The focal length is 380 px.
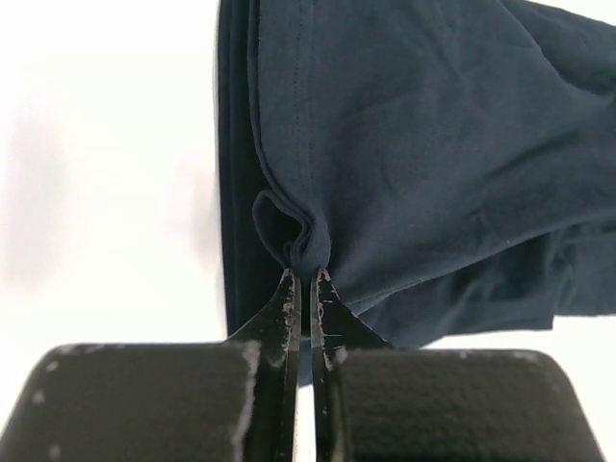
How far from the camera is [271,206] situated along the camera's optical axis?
0.150 m

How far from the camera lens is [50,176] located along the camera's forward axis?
0.130 m

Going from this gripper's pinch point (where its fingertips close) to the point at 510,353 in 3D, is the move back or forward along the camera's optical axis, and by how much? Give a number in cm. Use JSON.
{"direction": "back", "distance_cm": 11.5}

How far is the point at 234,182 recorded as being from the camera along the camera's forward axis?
15.0 centimetres

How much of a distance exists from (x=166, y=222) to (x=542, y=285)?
8.92 inches

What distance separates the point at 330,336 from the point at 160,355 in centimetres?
5.3

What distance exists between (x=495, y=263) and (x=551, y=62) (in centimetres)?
12.5

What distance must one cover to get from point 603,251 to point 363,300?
7.71 inches

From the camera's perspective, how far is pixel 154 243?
149mm

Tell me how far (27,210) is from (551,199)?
260mm

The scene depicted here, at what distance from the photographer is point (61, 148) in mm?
131

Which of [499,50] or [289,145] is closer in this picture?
[289,145]

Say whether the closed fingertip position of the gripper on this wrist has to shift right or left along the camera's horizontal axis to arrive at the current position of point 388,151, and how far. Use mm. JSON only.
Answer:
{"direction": "right", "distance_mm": 40}

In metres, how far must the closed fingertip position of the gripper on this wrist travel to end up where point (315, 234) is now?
0.018

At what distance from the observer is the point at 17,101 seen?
12.4 centimetres

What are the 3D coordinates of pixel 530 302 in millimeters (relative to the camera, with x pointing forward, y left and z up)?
(240, -144, -46)

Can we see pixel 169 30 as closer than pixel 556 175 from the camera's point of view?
Yes

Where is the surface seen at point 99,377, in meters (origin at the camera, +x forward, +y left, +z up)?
(0.033, 0.018, -0.013)

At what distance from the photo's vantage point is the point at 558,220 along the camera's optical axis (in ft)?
0.739

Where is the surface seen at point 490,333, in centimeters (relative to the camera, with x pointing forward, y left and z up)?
(25.0, -12.3, -6.8)

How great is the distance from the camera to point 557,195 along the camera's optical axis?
22.6cm

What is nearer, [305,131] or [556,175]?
[305,131]

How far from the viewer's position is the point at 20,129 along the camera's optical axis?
0.410ft

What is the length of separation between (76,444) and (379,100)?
172 mm

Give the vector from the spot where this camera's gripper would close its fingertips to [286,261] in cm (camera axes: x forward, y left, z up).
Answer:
(-0.5, 0.6, 0.6)
